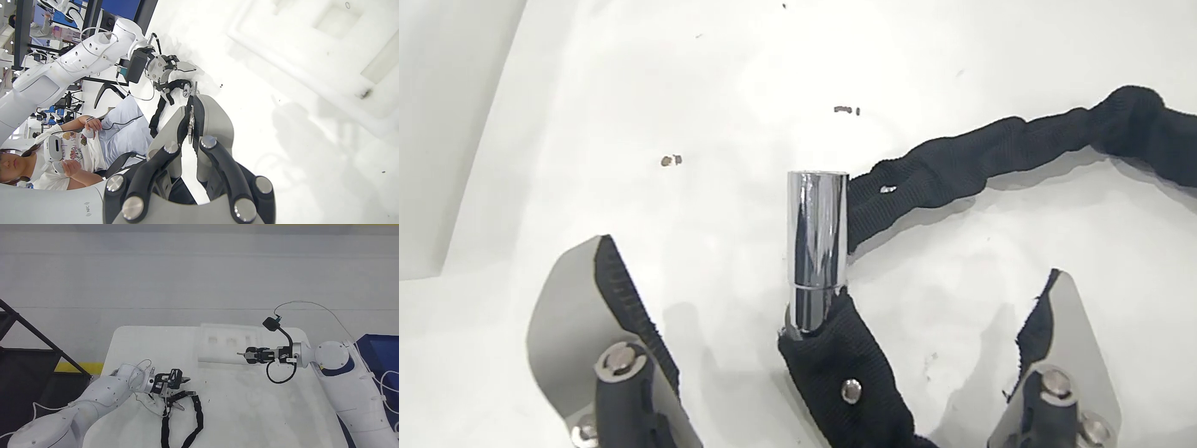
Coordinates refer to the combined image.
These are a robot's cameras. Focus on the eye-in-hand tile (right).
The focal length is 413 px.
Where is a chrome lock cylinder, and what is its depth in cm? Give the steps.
Location: (819, 241)
Edges: (815, 331), (818, 171)
Span in the image = sqrt((818 - 815)^2 + (331 - 171)^2) = 160 px
Real span: about 4.7 cm
Distance = focal length * real span / span in the image = 413 * 4.7 / 160 = 12.1 cm
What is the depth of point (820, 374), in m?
0.124
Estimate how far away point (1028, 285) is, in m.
0.151
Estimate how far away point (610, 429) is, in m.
0.073
